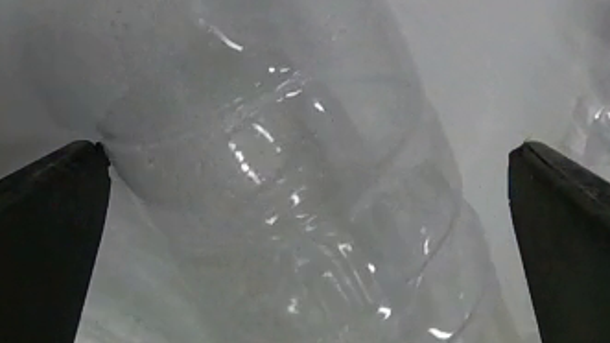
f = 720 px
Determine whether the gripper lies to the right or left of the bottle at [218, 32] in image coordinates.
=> Right.
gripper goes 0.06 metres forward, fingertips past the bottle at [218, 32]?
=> Yes.
